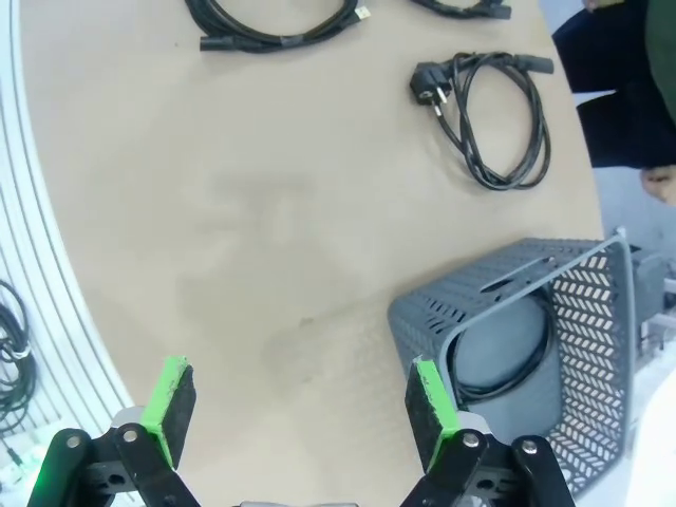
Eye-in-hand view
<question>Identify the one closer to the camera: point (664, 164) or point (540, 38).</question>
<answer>point (540, 38)</answer>
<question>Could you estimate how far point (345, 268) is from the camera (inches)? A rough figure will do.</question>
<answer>14 inches</answer>
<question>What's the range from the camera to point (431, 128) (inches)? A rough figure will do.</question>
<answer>14 inches</answer>
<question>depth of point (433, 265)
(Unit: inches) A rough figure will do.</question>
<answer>15 inches</answer>
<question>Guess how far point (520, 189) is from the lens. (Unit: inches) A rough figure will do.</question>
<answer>15 inches</answer>
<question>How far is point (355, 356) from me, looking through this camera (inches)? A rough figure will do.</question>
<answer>14 inches</answer>
